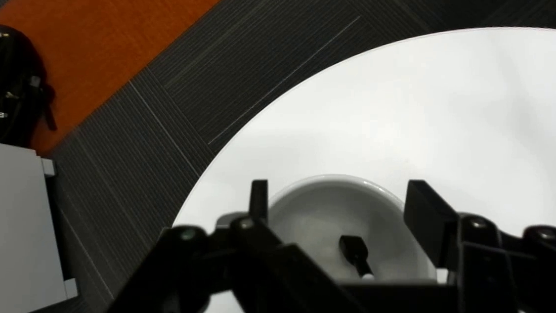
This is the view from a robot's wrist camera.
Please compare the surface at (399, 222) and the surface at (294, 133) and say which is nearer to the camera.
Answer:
That's the surface at (399, 222).
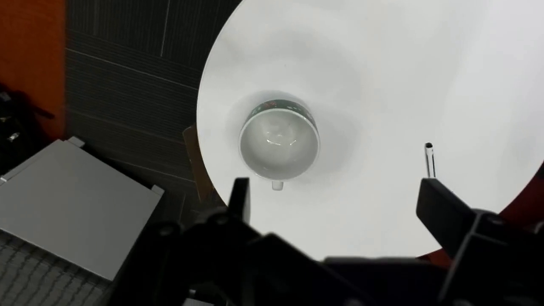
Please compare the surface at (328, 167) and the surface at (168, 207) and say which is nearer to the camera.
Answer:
That's the surface at (328, 167).
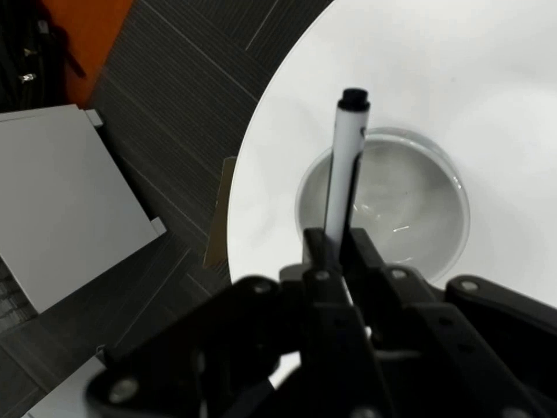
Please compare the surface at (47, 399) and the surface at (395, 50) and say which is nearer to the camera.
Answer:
That's the surface at (395, 50).
